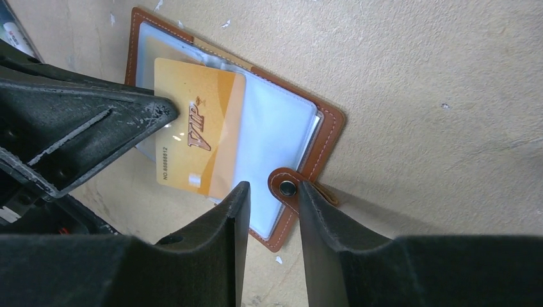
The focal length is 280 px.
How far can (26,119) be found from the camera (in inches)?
5.64

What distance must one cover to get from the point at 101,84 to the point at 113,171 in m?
0.15

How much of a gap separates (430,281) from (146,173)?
251mm

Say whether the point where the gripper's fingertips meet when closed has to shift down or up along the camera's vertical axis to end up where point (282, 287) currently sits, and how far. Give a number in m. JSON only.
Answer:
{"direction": "down", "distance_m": 0.078}

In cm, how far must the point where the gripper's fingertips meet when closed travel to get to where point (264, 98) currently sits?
4.8

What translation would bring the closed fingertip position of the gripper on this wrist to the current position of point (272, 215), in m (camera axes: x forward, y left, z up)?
(0.025, 0.001, -0.021)

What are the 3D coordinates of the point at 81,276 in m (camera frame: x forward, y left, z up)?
(0.031, 0.022, -0.013)

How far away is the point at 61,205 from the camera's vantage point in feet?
1.15

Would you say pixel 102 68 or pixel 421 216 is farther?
pixel 102 68

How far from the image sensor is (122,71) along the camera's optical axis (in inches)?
8.43

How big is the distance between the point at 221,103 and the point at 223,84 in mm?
11

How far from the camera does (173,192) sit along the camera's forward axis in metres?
0.23

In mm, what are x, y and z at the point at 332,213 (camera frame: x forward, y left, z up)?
(97, -19, -19)

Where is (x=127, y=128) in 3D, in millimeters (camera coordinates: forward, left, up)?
(161, 87, 17)

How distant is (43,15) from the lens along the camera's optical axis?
248mm

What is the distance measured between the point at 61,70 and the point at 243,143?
0.11 metres

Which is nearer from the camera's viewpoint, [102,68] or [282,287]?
[282,287]

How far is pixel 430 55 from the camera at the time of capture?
0.11m

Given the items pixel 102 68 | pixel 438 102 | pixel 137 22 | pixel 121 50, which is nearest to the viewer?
pixel 438 102

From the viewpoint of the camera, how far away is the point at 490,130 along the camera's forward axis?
0.348ft

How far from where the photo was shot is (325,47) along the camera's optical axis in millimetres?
129

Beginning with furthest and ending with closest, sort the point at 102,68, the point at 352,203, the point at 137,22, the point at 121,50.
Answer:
the point at 102,68, the point at 121,50, the point at 137,22, the point at 352,203

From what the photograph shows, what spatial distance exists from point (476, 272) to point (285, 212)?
14.2 cm

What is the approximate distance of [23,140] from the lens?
0.14m

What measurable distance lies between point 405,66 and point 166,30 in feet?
0.47

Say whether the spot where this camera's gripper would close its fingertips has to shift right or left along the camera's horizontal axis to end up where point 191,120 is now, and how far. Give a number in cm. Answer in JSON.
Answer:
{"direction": "left", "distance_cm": 5.1}

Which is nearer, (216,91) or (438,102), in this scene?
(438,102)
